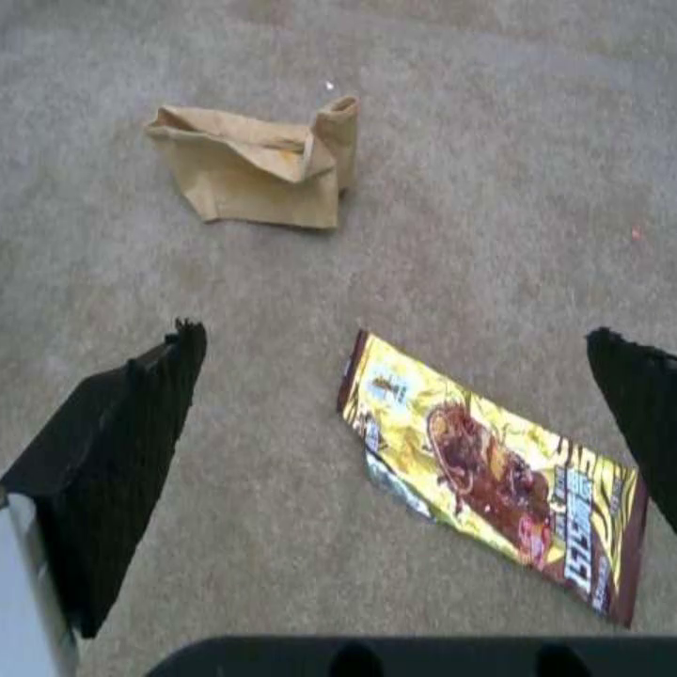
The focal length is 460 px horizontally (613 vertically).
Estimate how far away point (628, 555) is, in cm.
28.9
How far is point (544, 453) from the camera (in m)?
0.32
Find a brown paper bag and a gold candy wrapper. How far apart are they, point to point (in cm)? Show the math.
Brown paper bag: at (240, 167), depth ~ 39.1 cm
Gold candy wrapper: at (557, 506), depth ~ 30.2 cm
Gap across the image ~ 30.3 cm
Depth gap = 39.1 - 30.2 = 8.9 cm
Straight-line distance = sqrt(gap across the image**2 + depth gap**2) = sqrt(30.3**2 + 8.9**2) = 31.6 cm
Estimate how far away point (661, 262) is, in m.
0.40
